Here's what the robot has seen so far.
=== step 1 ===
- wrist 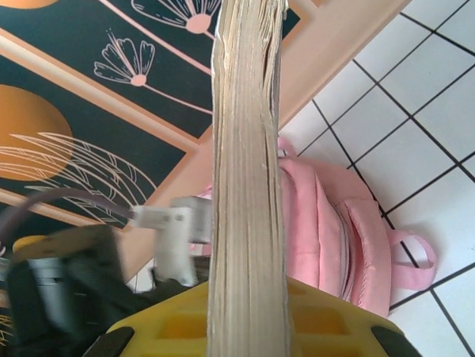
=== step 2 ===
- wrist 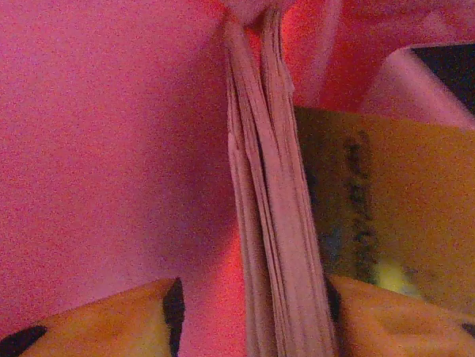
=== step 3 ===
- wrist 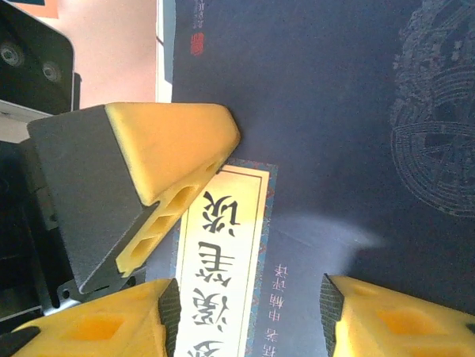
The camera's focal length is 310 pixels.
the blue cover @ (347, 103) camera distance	86 millimetres
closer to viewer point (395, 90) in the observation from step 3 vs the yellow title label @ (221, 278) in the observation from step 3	Point (395, 90) in the observation from step 3
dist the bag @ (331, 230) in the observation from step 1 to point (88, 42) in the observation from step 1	488 millimetres
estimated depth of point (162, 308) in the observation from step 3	78 millimetres
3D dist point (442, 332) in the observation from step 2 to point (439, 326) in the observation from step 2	3 millimetres
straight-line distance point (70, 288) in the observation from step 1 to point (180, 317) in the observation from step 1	157 millimetres
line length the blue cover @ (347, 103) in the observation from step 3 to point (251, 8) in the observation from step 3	44 millimetres
